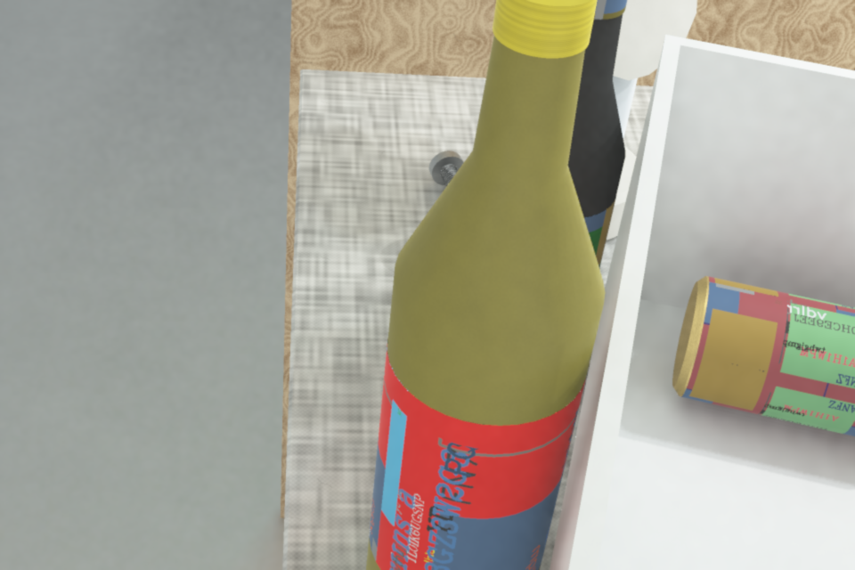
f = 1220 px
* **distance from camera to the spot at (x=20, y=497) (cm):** 152
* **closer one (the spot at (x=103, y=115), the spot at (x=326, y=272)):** spot at (x=326, y=272)
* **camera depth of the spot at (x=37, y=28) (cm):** 241
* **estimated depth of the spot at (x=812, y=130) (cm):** 63
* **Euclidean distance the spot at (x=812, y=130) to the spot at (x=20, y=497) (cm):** 119
